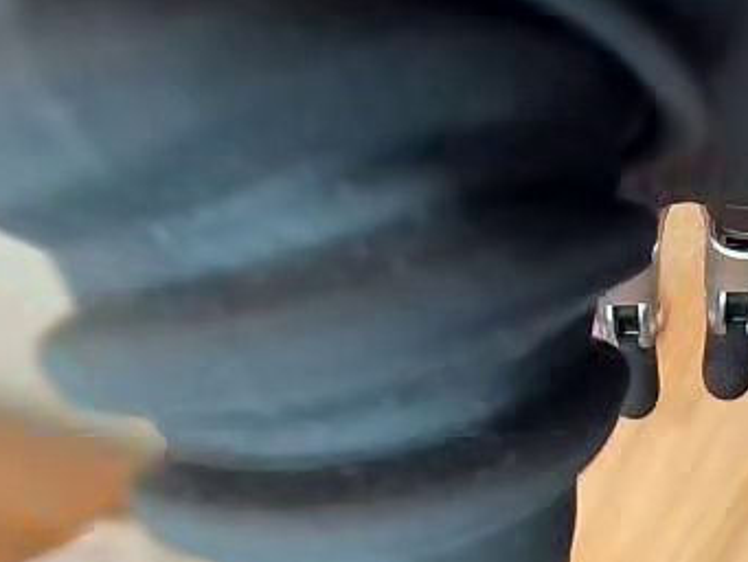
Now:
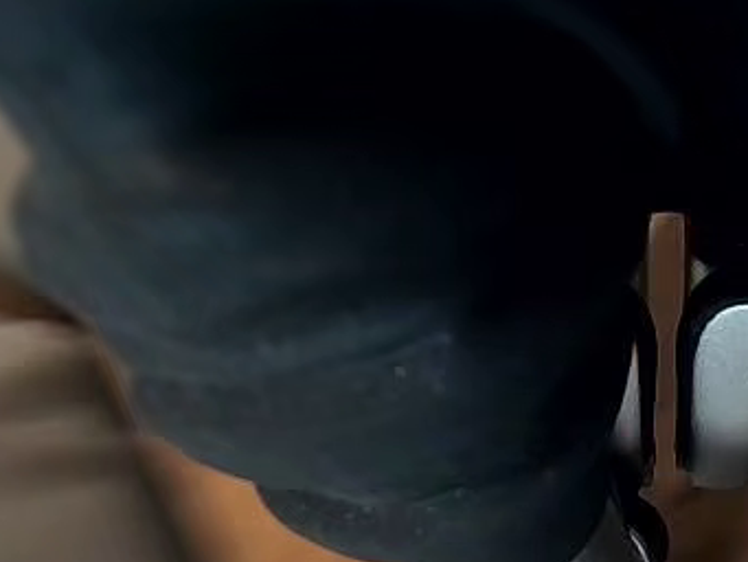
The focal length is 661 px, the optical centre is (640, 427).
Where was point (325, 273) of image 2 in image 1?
on the gripper
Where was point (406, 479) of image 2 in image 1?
on the gripper
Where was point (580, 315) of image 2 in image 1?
on the gripper
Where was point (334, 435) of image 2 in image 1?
on the gripper
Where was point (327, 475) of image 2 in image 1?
on the gripper
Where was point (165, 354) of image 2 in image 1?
on the gripper
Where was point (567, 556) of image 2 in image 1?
on the gripper
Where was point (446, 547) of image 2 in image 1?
on the gripper
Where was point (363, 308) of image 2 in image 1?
on the gripper
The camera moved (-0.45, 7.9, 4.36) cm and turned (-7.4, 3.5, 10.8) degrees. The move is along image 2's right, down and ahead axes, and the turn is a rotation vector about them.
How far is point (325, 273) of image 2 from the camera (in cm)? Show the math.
Same point in image 1: it moves with the camera, so can't triangulate
Depth ≈ 4.8 cm
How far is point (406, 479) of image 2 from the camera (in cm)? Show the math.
Same point in image 1: it moves with the camera, so can't triangulate
Depth ≈ 6.3 cm
